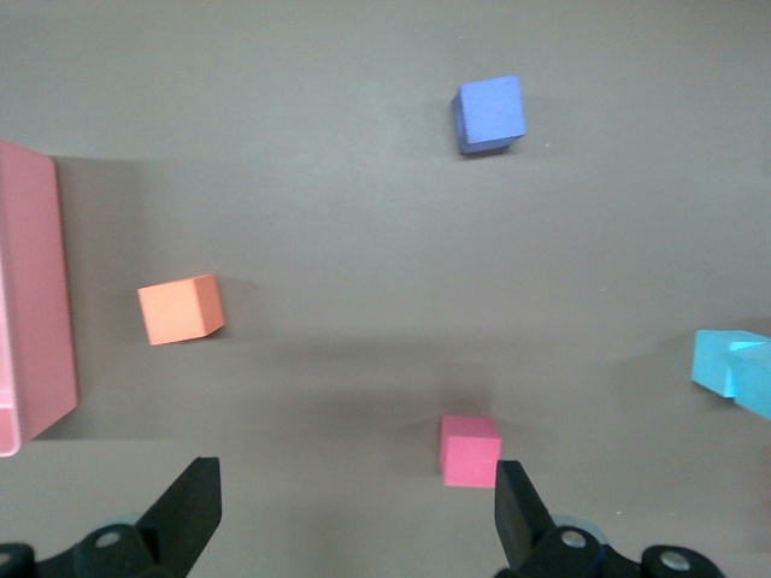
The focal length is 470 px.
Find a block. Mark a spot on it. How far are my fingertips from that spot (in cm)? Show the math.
Where the fingertips would meet: pixel (359, 470), depth: about 16.4 cm
Block: pixel (181, 310), depth: about 49.0 cm
Ahead = object depth - fingertip depth = 49.0 - 16.4 = 32.6 cm
Right of the fingertips: about -20.9 cm
Down from the fingertips: about -4.6 cm
Distance = sqrt(ahead^2 + right^2 + down^2) = sqrt(32.6^2 + (-20.9)^2 + (-4.6)^2) = 39.0 cm
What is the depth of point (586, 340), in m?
0.56
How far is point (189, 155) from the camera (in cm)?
52.7
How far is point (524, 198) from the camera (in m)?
0.53
